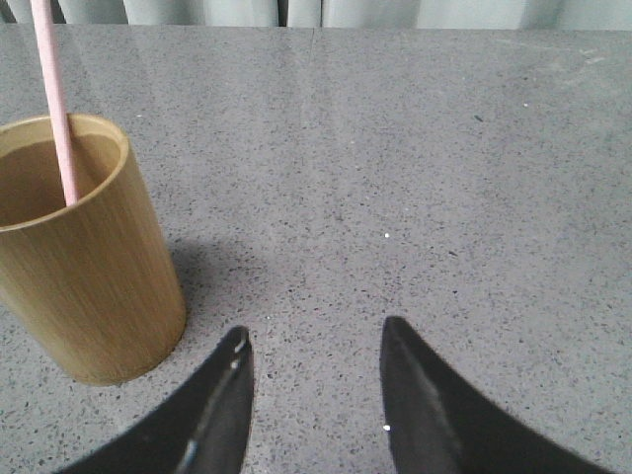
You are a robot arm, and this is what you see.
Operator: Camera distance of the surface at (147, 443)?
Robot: 2.7 inches.
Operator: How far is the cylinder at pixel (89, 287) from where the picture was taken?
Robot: 8.6 inches.
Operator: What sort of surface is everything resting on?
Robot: A speckled grey surface
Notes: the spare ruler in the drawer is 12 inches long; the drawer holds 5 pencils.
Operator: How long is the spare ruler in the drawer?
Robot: 12 inches
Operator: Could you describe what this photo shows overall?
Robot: A tan, round, open-topped container stands at the left with a thin pink stick poking out of it. It rests on a speckled grey surface that is otherwise mostly bare. Two dark gripper fingers reach in from the bottom edge.
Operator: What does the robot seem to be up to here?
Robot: Possibly handling a stick and a container
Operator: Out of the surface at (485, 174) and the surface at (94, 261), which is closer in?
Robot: The surface at (94, 261).
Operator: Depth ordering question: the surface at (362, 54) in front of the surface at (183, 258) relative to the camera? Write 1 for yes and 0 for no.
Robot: 0
